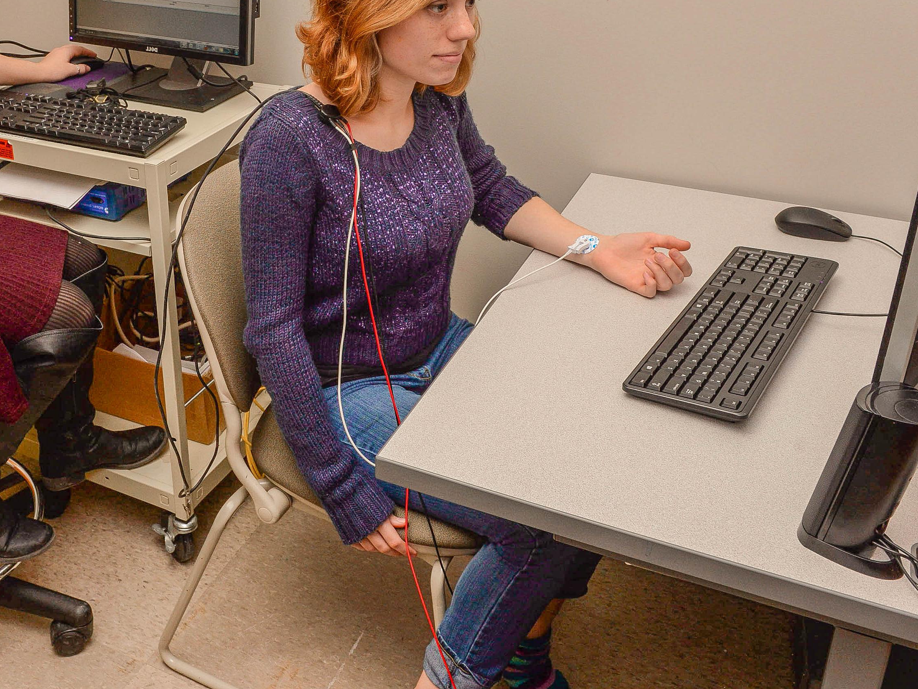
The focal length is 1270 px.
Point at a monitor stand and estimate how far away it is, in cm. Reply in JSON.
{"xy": [177, 86], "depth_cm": 261.2}
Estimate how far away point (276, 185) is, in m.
1.874
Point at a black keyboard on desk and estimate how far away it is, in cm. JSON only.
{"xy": [73, 119], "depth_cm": 236.5}
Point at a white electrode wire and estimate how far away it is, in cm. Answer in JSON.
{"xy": [347, 304], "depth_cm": 198.8}
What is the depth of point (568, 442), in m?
1.655
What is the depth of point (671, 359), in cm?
178.7
